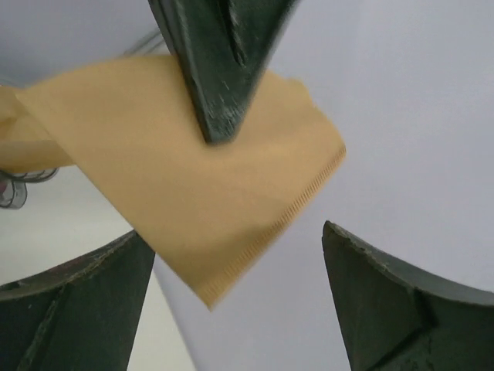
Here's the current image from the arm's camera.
the brown paper coffee filter near x=210, y=206 left/right from fingers: 0.5 inches to the left
